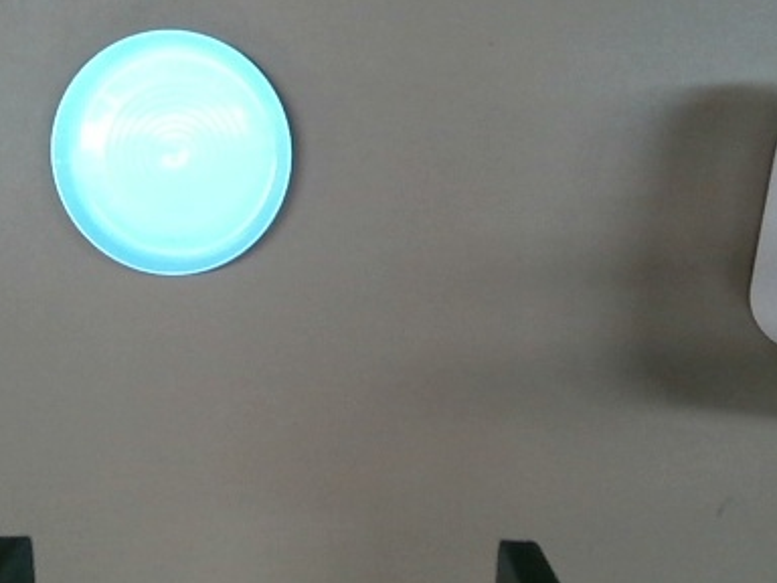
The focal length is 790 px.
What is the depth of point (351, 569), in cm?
66.1
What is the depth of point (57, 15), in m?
0.60
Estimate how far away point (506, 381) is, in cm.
63.5
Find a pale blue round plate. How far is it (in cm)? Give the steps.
Pixel: (170, 136)
Edges: (170, 31), (170, 274)
Span in pixels = 274 − 31 = 243 px
Physical span ≈ 18.4 cm
Depth = focal length × physical span / span in pixels = 790 × 18.4 / 243 = 59.8 cm
